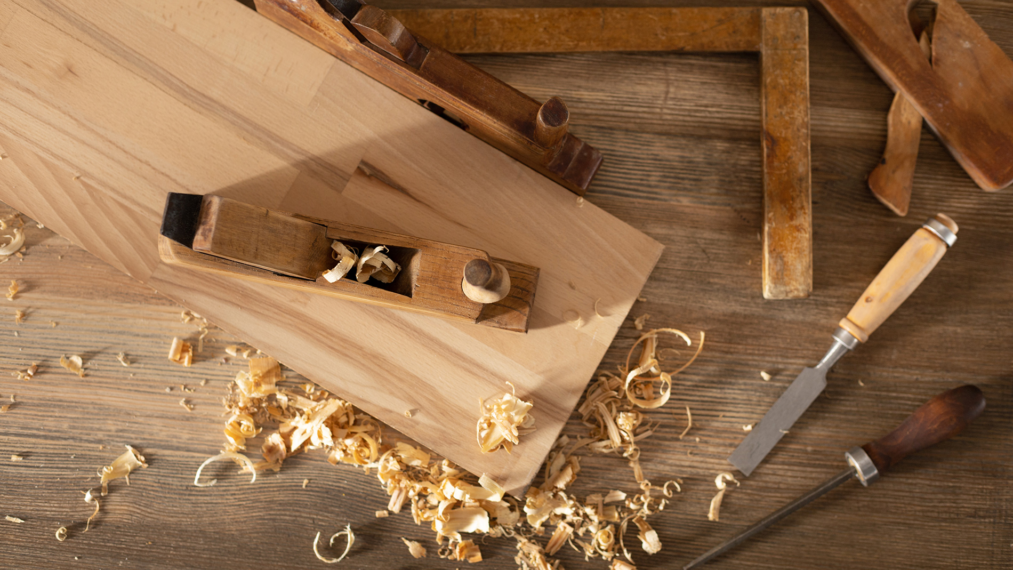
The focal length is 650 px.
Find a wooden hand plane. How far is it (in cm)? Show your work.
Pixel: (350, 253)
Edges: (164, 223), (532, 299)
Size in pixels = √((532 − 164)² + (299 − 223)²) = 376 px
True size ≈ 23.5 cm
Distance = focal length × true size ÷ size in pixels = 650 × 23.5 ÷ 376 = 40.6 cm
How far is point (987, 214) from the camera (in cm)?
53.3
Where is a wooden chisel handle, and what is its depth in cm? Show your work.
Pixel: (901, 277)
Edges: (851, 334), (950, 219)
Size in pixels = √((950 − 851)² + (334 − 219)²) = 152 px
True size ≈ 11.6 cm
Distance = focal length × true size ÷ size in pixels = 650 × 11.6 ÷ 152 = 49.6 cm
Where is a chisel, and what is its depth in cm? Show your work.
Pixel: (850, 333)
Edges: (737, 467), (949, 218)
Size in pixels = √((949 − 737)² + (467 − 218)²) = 327 px
True size ≈ 25.1 cm
Distance = focal length × true size ÷ size in pixels = 650 × 25.1 ÷ 327 = 49.9 cm
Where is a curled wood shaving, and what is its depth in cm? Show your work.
Pixel: (649, 364)
Edges: (634, 404), (676, 329)
Size in pixels = √((676 − 634)² + (404 − 329)²) = 86 px
True size ≈ 6.8 cm
Distance = focal length × true size ÷ size in pixels = 650 × 6.8 ÷ 86 = 51.4 cm
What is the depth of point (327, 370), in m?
0.480
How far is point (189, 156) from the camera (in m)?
0.472
